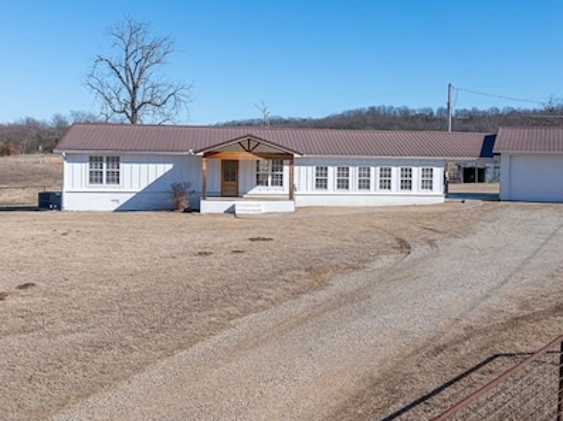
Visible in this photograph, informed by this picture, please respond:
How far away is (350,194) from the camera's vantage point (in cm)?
2724

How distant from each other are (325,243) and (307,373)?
9525 millimetres

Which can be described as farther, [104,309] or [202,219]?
[202,219]

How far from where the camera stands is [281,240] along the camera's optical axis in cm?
1679

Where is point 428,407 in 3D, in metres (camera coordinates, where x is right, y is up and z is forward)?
(1.54, -2.03, 5.75)

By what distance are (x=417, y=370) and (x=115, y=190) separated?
2101 cm

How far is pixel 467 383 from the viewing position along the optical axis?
248 inches

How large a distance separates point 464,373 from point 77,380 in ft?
15.0

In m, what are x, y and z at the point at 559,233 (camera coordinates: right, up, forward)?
(9.31, -0.76, 17.91)

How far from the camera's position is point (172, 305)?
9648mm

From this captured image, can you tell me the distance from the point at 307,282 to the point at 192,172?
51.2 ft

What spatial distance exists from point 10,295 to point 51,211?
15.5 m

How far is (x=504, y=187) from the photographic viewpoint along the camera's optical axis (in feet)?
93.6

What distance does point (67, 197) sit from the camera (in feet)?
82.8

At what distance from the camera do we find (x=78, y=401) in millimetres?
6059

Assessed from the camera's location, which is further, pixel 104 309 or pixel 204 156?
pixel 204 156

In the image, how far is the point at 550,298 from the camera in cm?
991

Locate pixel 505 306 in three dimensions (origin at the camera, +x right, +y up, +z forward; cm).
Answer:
(388, -166, 940)

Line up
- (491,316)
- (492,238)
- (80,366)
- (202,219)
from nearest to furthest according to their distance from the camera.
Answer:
1. (80,366)
2. (491,316)
3. (492,238)
4. (202,219)

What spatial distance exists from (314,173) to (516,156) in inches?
430

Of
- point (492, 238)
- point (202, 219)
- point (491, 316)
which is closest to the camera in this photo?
point (491, 316)

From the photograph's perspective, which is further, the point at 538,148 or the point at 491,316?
the point at 538,148

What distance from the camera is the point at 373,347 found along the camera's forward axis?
752cm
